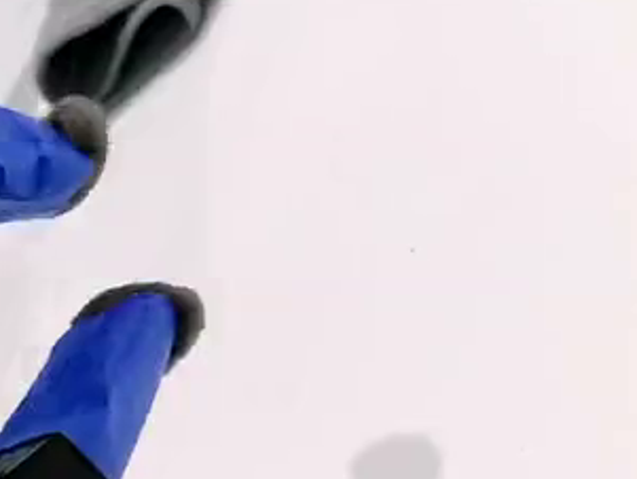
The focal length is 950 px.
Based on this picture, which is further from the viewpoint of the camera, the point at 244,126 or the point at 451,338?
the point at 244,126

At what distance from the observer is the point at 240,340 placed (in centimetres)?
23.8

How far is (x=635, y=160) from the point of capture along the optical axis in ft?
0.572

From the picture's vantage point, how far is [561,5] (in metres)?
0.206

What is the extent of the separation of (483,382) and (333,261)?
5.8 cm

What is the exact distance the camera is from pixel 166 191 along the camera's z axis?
0.301 meters

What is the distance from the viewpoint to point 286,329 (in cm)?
22.6

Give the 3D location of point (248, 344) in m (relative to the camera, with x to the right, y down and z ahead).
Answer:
(-0.017, 0.026, 0.235)

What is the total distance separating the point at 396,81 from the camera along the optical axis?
0.237 m

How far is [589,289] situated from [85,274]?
193 mm

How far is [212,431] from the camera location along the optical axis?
0.230 m

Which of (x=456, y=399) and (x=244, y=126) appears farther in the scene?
(x=244, y=126)

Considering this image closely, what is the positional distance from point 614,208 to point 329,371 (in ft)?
0.229

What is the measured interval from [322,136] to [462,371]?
88mm

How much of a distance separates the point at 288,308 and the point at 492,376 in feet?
0.213

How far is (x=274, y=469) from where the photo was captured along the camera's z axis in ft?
0.684

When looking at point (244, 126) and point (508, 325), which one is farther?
point (244, 126)

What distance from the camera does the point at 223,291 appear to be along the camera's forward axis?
0.252m

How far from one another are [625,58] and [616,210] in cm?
3.3

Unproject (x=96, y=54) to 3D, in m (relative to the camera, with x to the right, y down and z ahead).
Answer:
(-0.090, -0.075, 0.379)

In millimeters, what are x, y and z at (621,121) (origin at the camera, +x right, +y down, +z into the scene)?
(55, -22, 180)
